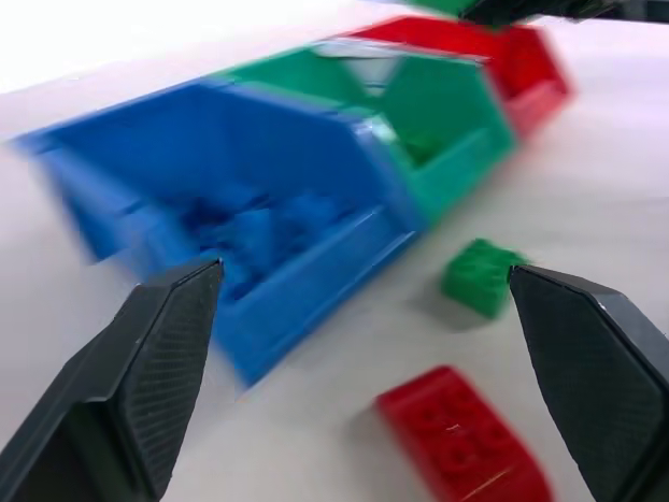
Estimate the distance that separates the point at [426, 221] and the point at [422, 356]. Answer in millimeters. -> It comes to 74 mm.
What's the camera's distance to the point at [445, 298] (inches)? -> Roughly 8.7 in.
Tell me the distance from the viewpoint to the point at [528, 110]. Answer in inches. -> The point at [528, 110] sits about 11.9 in away.
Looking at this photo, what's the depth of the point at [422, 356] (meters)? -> Estimated at 0.191 m.
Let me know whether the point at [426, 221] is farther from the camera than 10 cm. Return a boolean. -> true
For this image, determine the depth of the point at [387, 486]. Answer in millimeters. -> The camera is 144 mm from the point at [387, 486].
